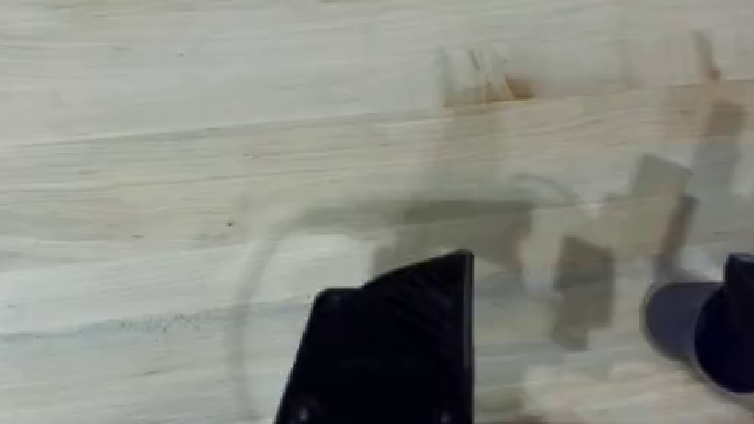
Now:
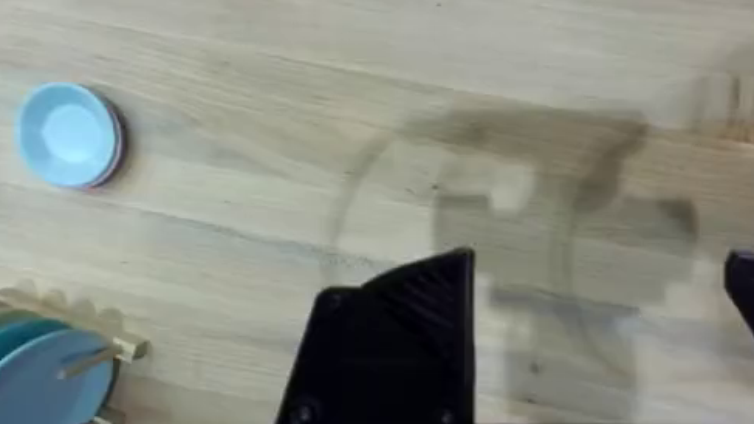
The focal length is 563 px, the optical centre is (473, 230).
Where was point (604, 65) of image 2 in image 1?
[354, 69]
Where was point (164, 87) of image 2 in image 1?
out of view
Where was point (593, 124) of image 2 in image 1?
[361, 123]
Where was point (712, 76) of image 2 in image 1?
[450, 54]
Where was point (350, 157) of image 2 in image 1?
[134, 221]
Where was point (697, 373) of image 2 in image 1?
[529, 316]
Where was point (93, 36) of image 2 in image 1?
out of view
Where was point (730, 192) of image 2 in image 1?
[499, 148]
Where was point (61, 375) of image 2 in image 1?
out of view
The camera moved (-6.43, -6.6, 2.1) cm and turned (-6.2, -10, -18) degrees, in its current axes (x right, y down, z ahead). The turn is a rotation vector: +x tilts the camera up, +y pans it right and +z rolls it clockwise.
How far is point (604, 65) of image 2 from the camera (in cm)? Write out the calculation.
Match in image 1: (354, 69)
Lens distortion: small
Without the rotation = (354, 69) rotated by (6.2, 10, 18) degrees = (516, -10)
Parallax in x = 516 - 604 = -88 px
Pixels from centre = 516 - 473 = 43 px
Depth = (focal length · move right - pixels from centre · move ahead) / parallax = (563 · (-6.43) - 43 · 2.1) / (-88) = (-3620.09 - 90.3) / (-88) = -3710.39 / (-88) = 42.2 cm
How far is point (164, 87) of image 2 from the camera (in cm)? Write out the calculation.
Match in image 1: out of view, so can't triangulate
Estimated depth ≈ 45.0 cm
